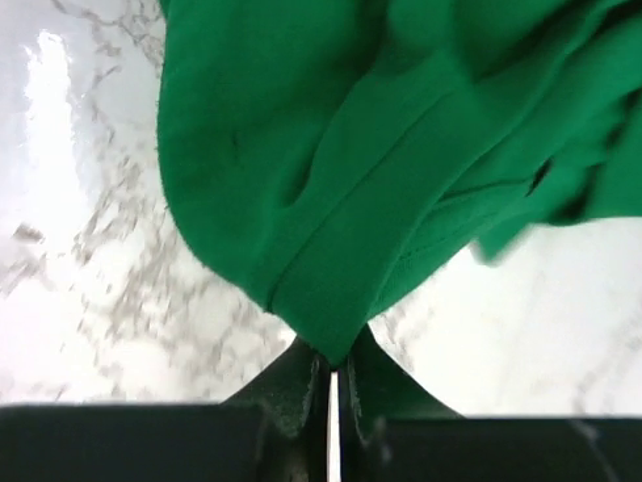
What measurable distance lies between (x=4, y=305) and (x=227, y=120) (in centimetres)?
10.9

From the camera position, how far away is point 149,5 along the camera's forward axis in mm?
161

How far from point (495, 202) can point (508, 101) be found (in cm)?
3.1

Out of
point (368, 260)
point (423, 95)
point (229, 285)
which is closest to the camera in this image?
point (368, 260)

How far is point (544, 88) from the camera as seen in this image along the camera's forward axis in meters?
0.160

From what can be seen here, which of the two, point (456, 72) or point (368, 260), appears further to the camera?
point (456, 72)

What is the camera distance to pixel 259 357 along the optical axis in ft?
0.740

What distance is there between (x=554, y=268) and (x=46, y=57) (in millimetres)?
228

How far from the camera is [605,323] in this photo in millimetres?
273

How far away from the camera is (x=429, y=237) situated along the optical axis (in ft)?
0.503

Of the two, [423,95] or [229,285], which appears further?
[229,285]

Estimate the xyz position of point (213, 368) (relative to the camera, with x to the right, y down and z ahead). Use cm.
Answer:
(-4.6, 5.5, 22.2)

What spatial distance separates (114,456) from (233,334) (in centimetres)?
18.9

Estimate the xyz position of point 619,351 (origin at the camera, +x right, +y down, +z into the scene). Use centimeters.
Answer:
(17.1, 6.3, 28.5)

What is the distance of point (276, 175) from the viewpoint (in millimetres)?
154

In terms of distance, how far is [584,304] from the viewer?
10.33 inches

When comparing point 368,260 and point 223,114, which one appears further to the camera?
point 223,114

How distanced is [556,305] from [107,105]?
22.2cm

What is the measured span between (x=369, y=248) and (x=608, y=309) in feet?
0.656

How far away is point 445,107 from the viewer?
15.0cm

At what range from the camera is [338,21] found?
16.5 centimetres

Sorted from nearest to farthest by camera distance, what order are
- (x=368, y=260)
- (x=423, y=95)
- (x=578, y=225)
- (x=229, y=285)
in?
(x=368, y=260) < (x=423, y=95) < (x=229, y=285) < (x=578, y=225)

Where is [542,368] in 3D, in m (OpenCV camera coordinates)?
(0.122, 0.070, 0.275)
